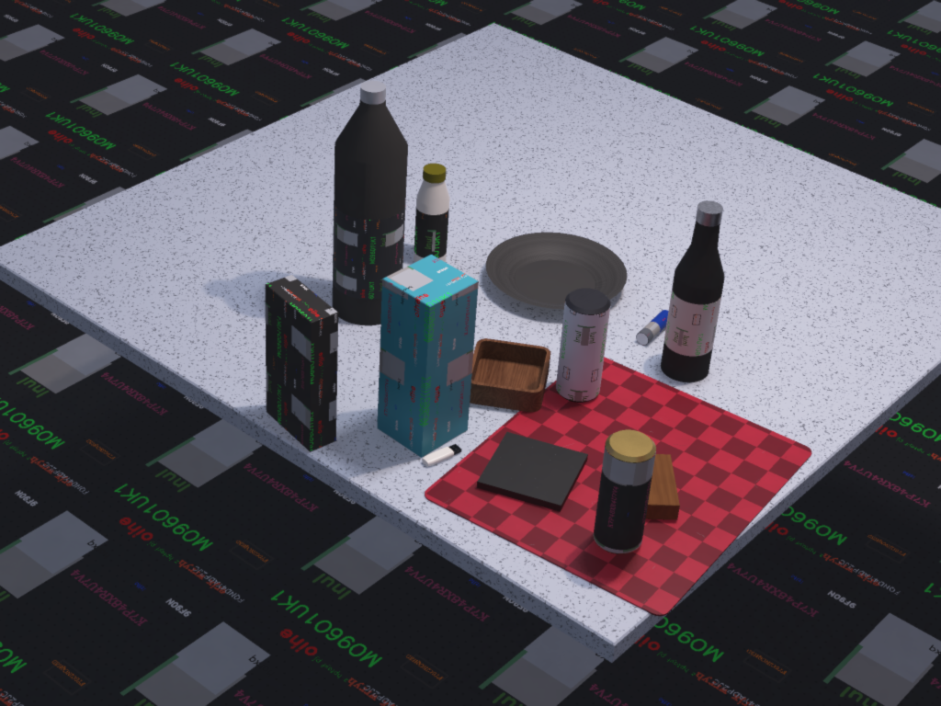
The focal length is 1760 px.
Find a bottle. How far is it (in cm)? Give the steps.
Pixel: (695, 301)
Endpoints: (672, 287), (721, 295)
Apparent size = √((721 - 672)² + (295 - 287)²) = 50 px
Actual size ≈ 6.0 cm
Depth = focal length · actual size / apparent size = 1760 · 6.0 / 50 = 211.2 cm
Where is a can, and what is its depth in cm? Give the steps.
Pixel: (583, 345)
Endpoints: (575, 402), (589, 289)
Apparent size = √((589 - 575)² + (402 - 289)²) = 114 px
Actual size ≈ 14.0 cm
Depth = focal length · actual size / apparent size = 1760 · 14.0 / 114 = 216.1 cm
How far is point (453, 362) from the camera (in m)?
1.958
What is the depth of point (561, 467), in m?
1.980
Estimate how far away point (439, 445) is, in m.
2.013
